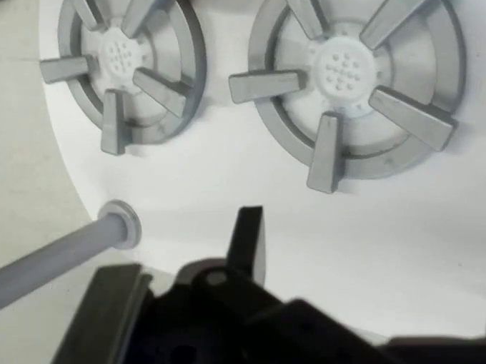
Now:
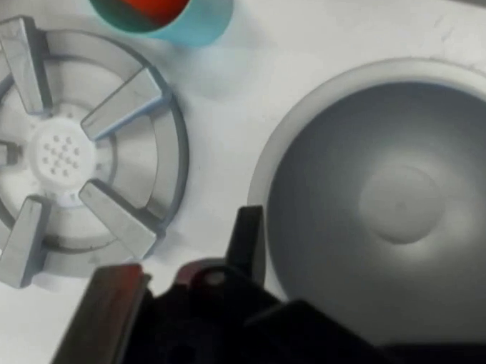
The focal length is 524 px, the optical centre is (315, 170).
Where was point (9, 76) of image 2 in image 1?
[284, 11]
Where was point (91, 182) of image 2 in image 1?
[377, 89]
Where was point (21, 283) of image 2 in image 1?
[331, 189]
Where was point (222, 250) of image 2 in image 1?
out of view
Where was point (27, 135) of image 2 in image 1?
[309, 60]
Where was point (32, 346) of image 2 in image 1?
[344, 245]
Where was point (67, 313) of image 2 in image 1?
[370, 214]
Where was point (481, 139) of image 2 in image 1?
out of view
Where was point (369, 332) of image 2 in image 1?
out of view
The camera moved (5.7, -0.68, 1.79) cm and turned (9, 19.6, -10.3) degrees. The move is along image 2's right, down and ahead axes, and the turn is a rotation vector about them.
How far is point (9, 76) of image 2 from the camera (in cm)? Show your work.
Match in image 1: (284, 11)
Lens distortion: small
Without the rotation = (284, 11) rotated by (-9, -19.6, 10.3) degrees = (122, 70)
Parallax in x = 122 - 9 = 113 px
Pixels from centre = 122 - 315 = -193 px
Depth = (focal length · move right - pixels from centre · move ahead) / parallax = (524 · 5.7 - (-193) · 1.79) / 113 = (2986.8 - (-345.47)) / 113 = 3332.27 / 113 = 29.5 cm
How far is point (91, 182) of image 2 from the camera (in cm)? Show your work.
Match in image 1: (377, 89)
Lens distortion: small
Without the rotation = (377, 89) rotated by (-9, -19.6, 10.3) degrees = (203, 168)
Parallax in x = 203 - 91 = 112 px
Pixels from centre = 203 - 315 = -112 px
Depth = (focal length · move right - pixels from centre · move ahead) / parallax = (524 · 5.7 - (-112) · 1.79) / 112 = (2986.8 - (-200.48)) / 112 = 3187.28 / 112 = 28.5 cm
